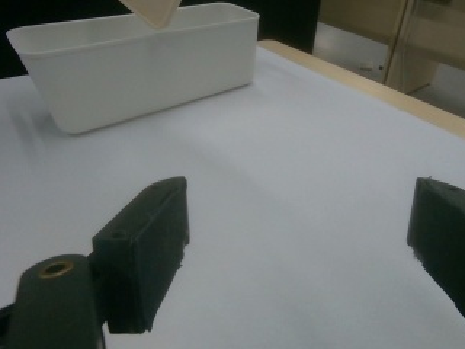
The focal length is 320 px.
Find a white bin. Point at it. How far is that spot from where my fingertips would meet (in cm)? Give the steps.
Where the fingertips would meet: at (294, 192), depth ≈ 11.2 cm
White bin: at (115, 69), depth ≈ 33.5 cm
Forward = object depth - fingertip depth = 33.5 - 11.2 = 22.3 cm
Right of the fingertips ≈ -17.3 cm
Down from the fingertips ≈ -11.8 cm
Straight-line distance = √(forward² + right² + down²) = √(22.3² + (-17.3)² + (-11.8)²) = 30.6 cm
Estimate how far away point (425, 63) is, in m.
1.982
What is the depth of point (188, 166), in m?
0.318
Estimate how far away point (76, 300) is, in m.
0.051
